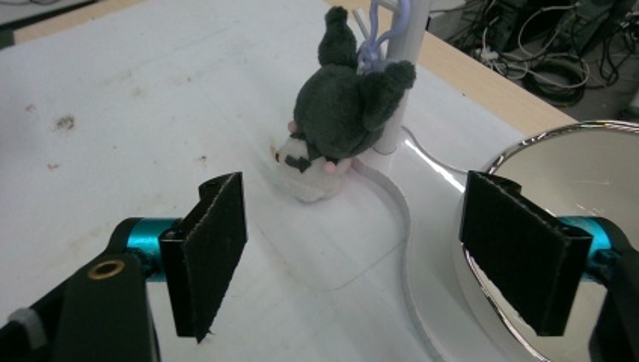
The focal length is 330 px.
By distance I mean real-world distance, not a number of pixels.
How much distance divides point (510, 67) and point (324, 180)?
133.1 centimetres

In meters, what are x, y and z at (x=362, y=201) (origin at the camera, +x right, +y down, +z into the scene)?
(0.035, 0.017, 0.265)

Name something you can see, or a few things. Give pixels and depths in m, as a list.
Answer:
- pole (404, 49): 0.193 m

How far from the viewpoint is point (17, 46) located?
397mm

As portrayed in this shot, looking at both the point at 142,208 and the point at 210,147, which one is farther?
the point at 210,147

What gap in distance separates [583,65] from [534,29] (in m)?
0.23

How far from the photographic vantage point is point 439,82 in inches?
13.50

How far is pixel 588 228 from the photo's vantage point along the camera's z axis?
0.249ft

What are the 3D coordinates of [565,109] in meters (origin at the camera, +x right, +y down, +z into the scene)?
(0.878, -0.253, 1.156)

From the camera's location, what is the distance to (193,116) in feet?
1.06

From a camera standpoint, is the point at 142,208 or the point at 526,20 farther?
the point at 526,20

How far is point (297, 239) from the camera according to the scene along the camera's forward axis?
0.25m

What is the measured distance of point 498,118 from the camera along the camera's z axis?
311 mm

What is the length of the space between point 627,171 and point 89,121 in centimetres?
42.4

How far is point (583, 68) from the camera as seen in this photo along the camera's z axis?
47.41 inches

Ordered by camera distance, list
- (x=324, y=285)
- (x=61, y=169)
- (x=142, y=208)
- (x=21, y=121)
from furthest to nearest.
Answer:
(x=21, y=121) → (x=61, y=169) → (x=142, y=208) → (x=324, y=285)

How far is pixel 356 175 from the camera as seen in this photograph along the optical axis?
0.28m

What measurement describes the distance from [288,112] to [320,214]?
117 mm
